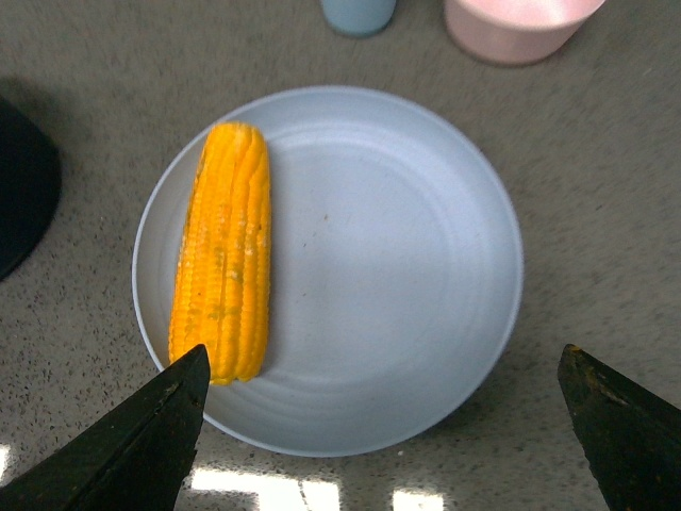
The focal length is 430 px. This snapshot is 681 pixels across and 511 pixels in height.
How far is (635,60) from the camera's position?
0.320 meters

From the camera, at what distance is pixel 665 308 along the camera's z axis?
0.833 ft

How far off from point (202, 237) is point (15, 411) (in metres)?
0.156

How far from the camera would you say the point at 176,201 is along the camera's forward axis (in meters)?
0.267

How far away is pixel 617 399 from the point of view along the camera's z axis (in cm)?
8.1

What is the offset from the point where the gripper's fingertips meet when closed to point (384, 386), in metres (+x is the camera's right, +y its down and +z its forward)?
(0.016, 0.048, 0.135)

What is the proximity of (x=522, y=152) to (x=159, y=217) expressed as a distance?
0.809ft

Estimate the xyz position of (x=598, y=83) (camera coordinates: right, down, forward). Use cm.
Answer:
(19.2, -13.2, 31.3)

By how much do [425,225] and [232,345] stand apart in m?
0.140

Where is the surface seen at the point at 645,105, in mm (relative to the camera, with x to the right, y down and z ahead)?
(221, -112, 305)

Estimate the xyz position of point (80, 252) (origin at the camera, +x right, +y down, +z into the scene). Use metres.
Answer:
(-0.174, -0.005, 0.280)

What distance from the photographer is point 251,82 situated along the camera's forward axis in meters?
0.324

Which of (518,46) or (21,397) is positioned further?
(518,46)

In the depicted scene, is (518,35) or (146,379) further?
(518,35)

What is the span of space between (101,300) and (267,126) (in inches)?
6.17

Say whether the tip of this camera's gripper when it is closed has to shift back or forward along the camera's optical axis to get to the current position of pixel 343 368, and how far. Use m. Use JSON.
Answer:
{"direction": "forward", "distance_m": 0.143}

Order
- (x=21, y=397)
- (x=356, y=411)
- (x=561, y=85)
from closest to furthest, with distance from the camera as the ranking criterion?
(x=356, y=411) → (x=21, y=397) → (x=561, y=85)

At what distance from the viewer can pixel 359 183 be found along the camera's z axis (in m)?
0.284

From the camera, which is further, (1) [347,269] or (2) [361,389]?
(1) [347,269]

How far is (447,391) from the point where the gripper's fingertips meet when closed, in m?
0.137

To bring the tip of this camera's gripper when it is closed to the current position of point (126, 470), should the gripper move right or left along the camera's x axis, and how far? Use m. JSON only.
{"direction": "left", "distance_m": 0.043}

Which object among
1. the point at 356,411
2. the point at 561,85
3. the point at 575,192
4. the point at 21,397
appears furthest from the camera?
the point at 561,85

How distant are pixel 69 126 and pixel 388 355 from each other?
289 mm

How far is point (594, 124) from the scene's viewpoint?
30.1cm

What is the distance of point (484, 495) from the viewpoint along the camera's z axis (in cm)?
22.5

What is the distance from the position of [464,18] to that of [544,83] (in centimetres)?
7.7

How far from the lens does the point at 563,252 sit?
0.268 m
